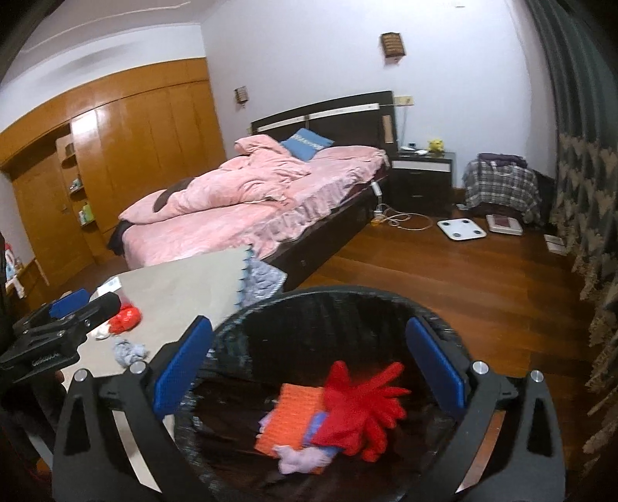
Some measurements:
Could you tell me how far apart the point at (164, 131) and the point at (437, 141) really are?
11.1 feet.

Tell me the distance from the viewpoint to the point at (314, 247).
4.2 feet.

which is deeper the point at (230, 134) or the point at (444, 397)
The point at (230, 134).

